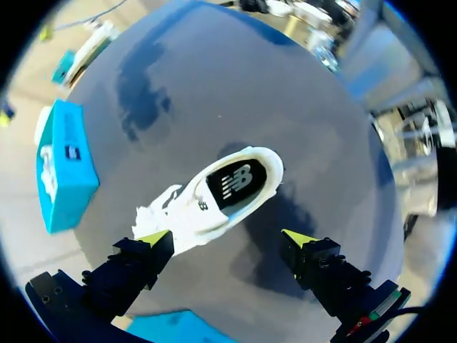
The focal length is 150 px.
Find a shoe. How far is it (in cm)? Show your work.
Position in the image: (198, 210)
Edges: (195, 176), (225, 231)
Size in the image = √((225 − 195)² + (231 − 176)²) = 63 px
Actual size ≈ 7.4 cm
Distance = focal length × actual size ÷ size in the image = 150 × 7.4 ÷ 63 = 17.6 cm
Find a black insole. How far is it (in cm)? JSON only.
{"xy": [232, 184], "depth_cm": 22.1}
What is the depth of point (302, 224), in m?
0.24
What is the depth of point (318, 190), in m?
0.24
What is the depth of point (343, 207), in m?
0.23
